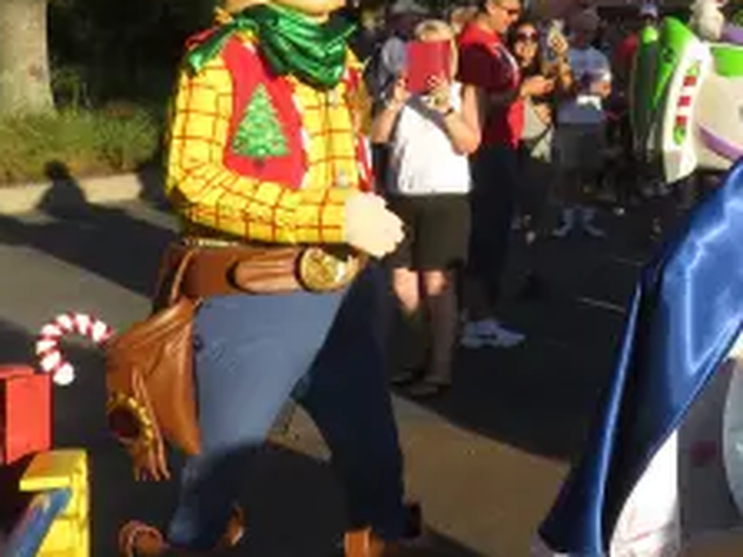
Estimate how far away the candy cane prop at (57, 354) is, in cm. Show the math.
Endpoints: (105, 321), (51, 383)
Actual size: about 16.5 cm
Size in the image = sqrt((105 - 51)^2 + (383 - 321)^2) = 82 px
Focal length: about 1570 px
Depth = focal length * actual size / size in the image = 1570 * 16.5 / 82 = 315.9 cm
